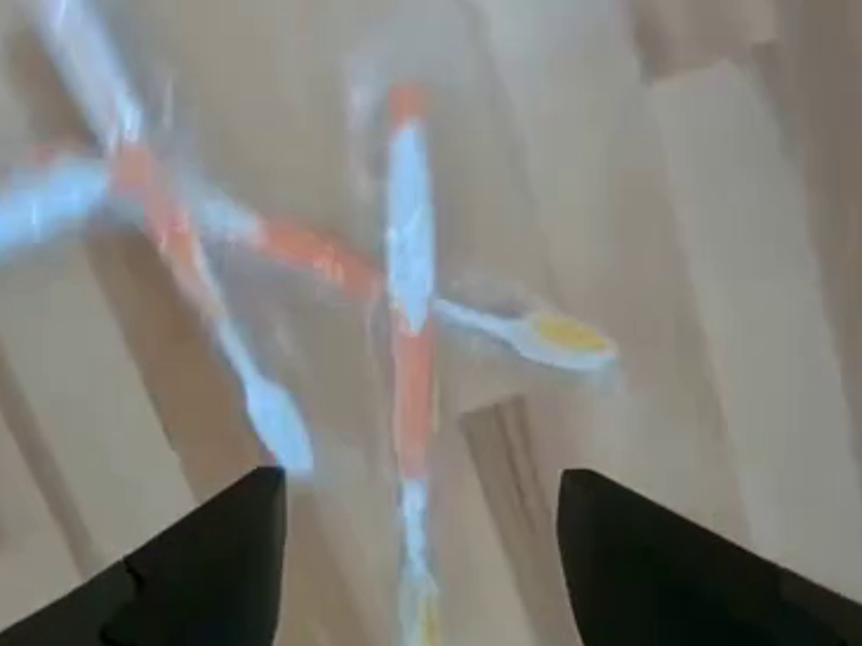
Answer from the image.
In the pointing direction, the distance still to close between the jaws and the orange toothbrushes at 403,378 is 13 cm.
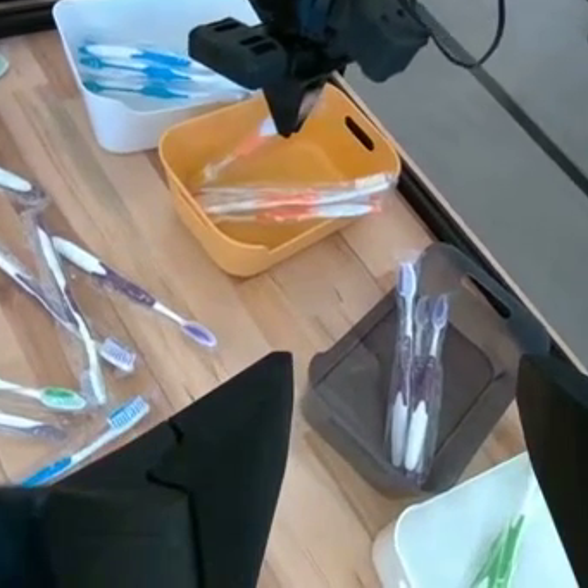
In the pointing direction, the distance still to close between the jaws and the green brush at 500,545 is 22 cm.
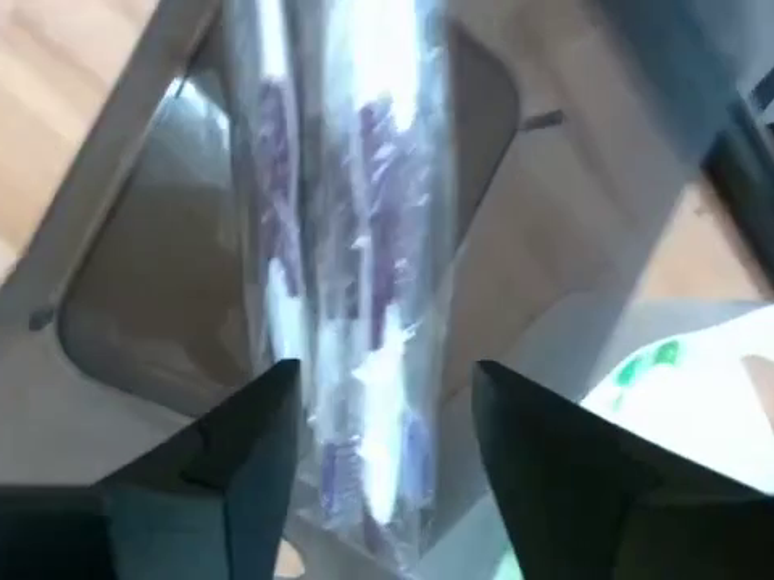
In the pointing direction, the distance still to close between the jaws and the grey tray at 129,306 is 6 cm.
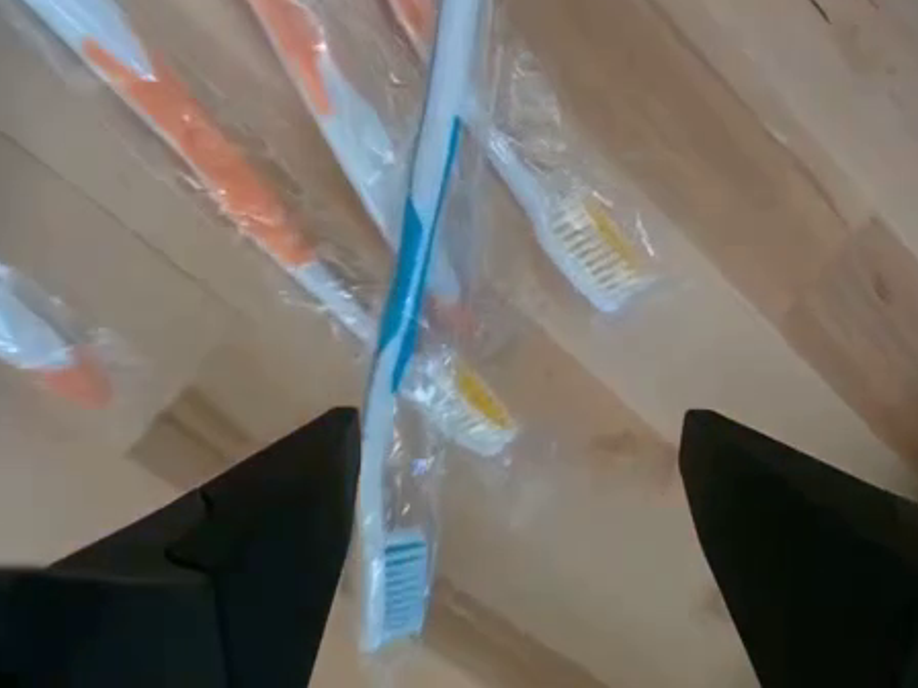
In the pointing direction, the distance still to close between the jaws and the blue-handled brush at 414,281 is 4 cm.
